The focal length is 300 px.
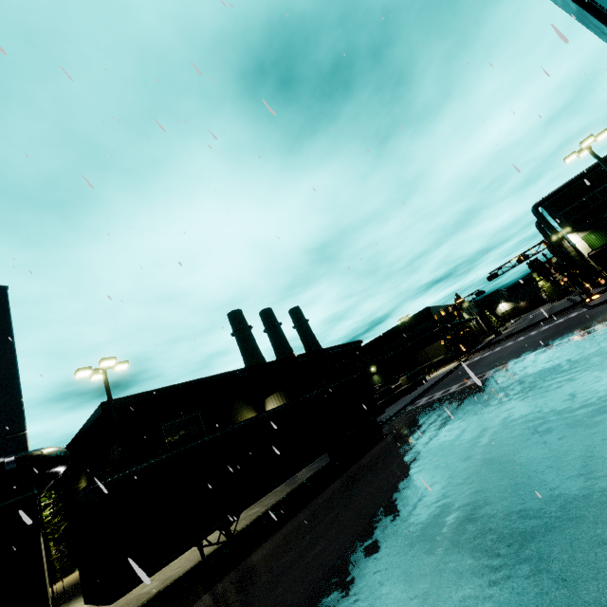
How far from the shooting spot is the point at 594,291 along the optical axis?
50219 millimetres

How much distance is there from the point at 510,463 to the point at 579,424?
6.73 ft

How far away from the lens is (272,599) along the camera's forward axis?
261 inches

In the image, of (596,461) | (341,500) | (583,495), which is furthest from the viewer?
(341,500)

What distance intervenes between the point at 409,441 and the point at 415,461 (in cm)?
359

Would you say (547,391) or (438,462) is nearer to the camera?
(438,462)

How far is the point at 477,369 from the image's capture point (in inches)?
1116

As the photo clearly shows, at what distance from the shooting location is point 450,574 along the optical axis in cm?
478

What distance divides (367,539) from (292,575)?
6.59 feet

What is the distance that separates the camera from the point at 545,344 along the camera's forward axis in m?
22.6

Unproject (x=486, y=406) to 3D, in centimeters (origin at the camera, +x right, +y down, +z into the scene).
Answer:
(825, 465, 1372)

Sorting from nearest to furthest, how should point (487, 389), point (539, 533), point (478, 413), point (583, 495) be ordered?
point (539, 533)
point (583, 495)
point (478, 413)
point (487, 389)

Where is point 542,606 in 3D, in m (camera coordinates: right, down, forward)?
(2.80, 3.55, 3.56)

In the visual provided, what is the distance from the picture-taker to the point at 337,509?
33.3ft

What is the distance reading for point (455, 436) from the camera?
11547 millimetres

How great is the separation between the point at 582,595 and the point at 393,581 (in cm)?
286

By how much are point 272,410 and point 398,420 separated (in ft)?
39.5

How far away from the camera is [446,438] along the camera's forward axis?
11914 millimetres

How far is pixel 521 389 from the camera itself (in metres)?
13.6

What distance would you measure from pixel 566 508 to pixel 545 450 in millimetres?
2585

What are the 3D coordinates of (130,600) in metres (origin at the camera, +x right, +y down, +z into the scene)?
(-6.04, 10.38, 10.59)

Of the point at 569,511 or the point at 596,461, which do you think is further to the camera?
the point at 596,461

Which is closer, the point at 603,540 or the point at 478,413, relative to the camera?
the point at 603,540
